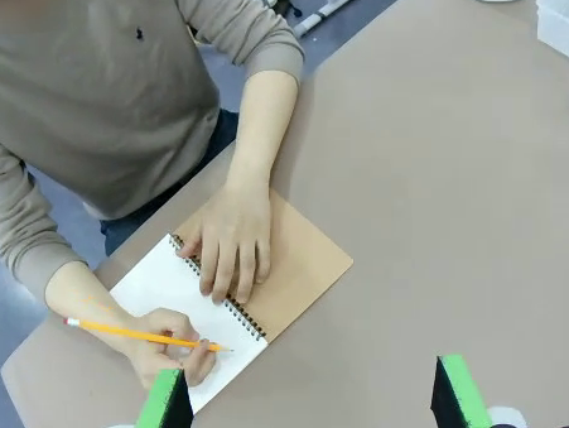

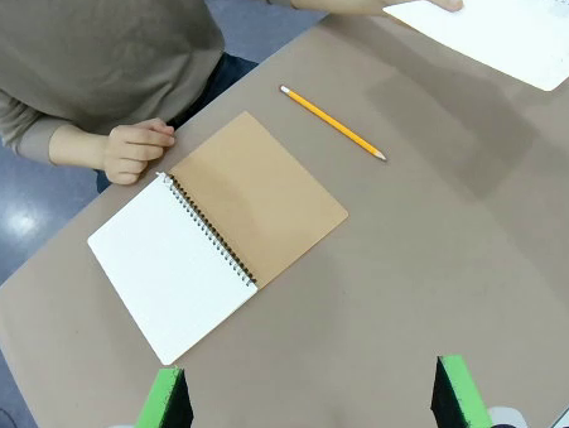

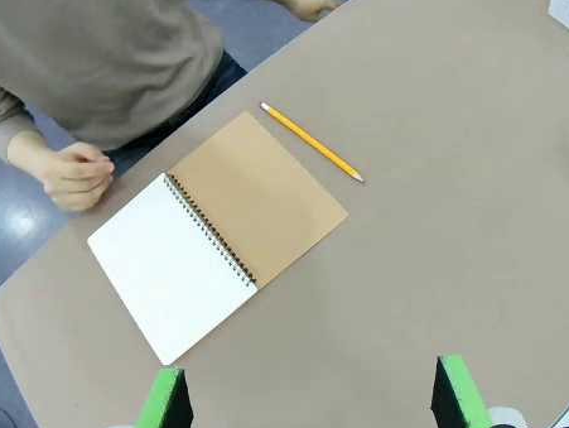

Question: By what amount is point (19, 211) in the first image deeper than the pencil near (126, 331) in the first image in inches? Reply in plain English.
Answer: Relative to the pencil near (126, 331) in the first image, point (19, 211) in the first image is further back by 3.6 inches.

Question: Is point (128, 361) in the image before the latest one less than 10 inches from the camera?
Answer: nope

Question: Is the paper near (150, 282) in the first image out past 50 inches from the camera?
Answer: nope

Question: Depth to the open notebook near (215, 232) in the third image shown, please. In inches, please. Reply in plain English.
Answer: From where the picture was taken, the open notebook near (215, 232) in the third image shown is about 21.7 inches away.

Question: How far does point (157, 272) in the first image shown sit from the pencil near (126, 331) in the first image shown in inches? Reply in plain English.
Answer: A string stretched from the pencil near (126, 331) in the first image shown to point (157, 272) in the first image shown would measure 4.4 inches.

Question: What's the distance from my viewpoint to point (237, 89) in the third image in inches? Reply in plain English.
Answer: The camera is separated from point (237, 89) in the third image by 24.7 inches.

